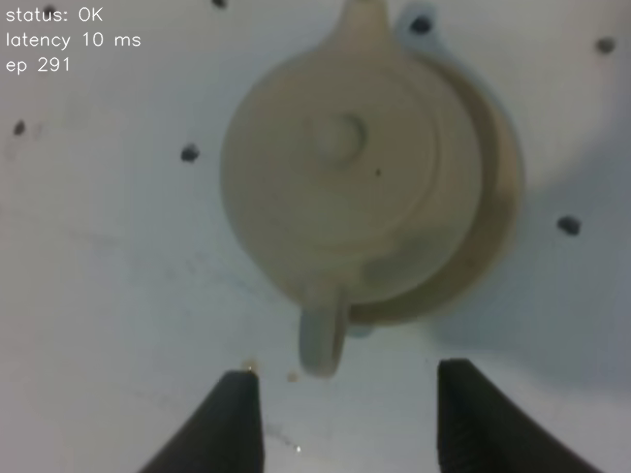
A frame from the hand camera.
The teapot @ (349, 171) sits 181 millimeters from the camera.
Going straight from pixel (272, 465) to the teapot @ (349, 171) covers 128 millimeters.
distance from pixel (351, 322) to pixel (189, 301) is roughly 69 millimeters
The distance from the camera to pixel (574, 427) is 226 millimeters.
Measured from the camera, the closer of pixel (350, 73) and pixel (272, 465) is pixel (350, 73).
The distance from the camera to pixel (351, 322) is 240 millimeters.
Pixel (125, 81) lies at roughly 281 millimeters from the camera.
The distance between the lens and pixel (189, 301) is 260 millimeters.
